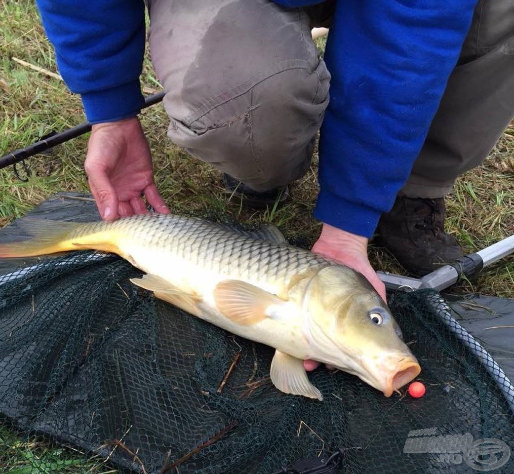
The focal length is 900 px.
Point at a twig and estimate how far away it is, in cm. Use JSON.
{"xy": [199, 448], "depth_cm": 103.4}
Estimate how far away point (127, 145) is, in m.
1.40
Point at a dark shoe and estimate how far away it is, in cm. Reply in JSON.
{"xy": [417, 235], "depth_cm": 146.7}
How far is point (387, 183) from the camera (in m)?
1.25
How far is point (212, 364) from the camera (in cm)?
112.7
